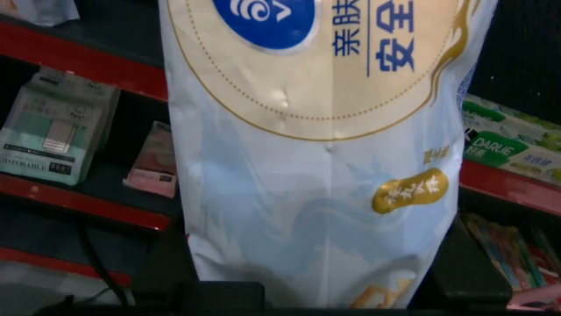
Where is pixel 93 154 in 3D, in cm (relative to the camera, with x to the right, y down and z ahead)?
(-46.3, -1.2, 71.0)

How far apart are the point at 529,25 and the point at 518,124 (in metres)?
0.257

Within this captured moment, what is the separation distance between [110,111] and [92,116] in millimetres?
43

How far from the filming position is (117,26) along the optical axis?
396 mm

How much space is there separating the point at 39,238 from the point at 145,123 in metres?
0.547

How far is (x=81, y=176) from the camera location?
662 millimetres

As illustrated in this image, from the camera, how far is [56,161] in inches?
25.40

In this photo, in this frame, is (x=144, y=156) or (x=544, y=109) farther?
(x=144, y=156)

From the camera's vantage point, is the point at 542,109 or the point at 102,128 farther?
the point at 102,128

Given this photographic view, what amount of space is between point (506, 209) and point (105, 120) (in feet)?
3.949

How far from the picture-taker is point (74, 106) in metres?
0.677

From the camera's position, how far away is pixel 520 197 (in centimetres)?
44.9

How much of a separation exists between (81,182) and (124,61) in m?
0.437

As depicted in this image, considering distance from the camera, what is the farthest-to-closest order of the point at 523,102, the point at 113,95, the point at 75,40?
the point at 113,95
the point at 523,102
the point at 75,40

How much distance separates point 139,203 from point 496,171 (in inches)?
27.89

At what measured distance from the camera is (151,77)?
37.4 cm

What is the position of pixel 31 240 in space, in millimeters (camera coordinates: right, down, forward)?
(-796, 258, 920)

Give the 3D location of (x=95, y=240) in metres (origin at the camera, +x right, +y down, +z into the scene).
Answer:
(-0.620, 0.270, 0.959)

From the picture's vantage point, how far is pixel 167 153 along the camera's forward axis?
2.435 feet

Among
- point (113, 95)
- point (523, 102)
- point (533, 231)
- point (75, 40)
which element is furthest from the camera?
point (533, 231)

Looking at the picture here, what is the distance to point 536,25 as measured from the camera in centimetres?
55.1

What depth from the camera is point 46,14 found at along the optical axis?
350 millimetres

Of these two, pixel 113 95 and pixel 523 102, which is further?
pixel 113 95
